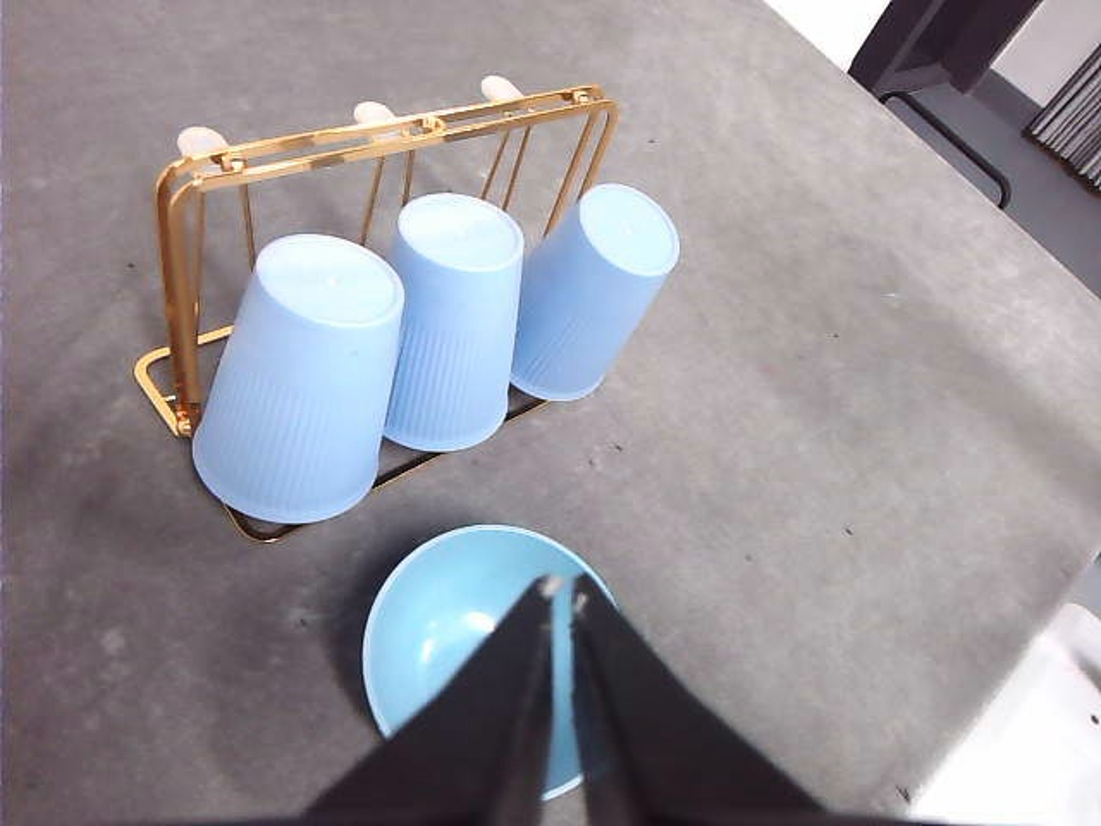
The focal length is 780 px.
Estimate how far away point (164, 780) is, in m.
0.32
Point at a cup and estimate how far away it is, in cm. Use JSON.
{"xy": [288, 437], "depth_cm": 31.7}
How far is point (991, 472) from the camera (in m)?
0.60
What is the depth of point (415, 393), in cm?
36.8
